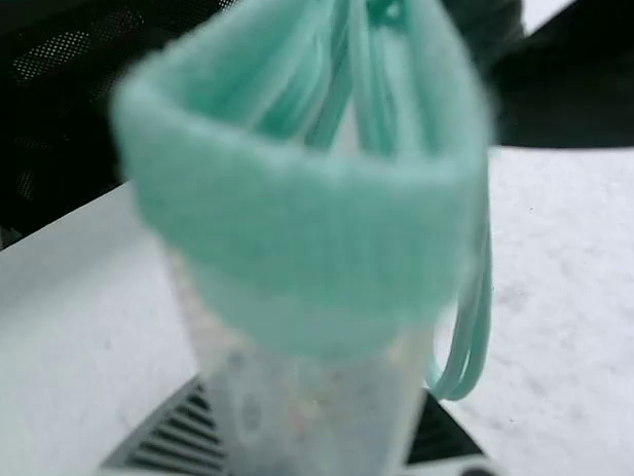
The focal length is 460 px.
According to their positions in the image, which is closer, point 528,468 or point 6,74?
point 528,468

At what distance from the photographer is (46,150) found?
50.8 cm

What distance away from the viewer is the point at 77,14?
399 mm

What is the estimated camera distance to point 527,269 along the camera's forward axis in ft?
0.984

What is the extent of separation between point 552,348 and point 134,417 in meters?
0.254

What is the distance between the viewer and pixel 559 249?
305 millimetres

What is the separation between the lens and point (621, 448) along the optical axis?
0.713ft

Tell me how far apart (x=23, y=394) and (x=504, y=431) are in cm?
31.3

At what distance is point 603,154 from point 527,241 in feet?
0.353

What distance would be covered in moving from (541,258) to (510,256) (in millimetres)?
19

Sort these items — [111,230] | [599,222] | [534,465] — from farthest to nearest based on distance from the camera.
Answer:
[111,230] > [599,222] > [534,465]

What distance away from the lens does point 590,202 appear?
0.326 metres

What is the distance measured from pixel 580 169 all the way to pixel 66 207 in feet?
1.815

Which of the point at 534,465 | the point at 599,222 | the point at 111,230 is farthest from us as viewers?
the point at 111,230

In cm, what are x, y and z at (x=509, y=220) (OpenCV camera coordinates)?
(13.7, -1.2, 33.2)

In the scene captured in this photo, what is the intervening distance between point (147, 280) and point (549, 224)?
305 mm

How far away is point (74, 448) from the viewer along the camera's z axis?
0.288m

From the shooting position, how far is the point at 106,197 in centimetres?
47.1

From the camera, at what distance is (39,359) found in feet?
1.130

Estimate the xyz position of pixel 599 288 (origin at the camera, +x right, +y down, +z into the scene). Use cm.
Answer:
(17.0, 3.0, 27.9)

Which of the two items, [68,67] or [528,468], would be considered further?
[68,67]

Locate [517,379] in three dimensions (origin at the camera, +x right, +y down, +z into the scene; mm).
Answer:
(109, 77, 252)

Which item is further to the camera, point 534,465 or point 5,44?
point 5,44
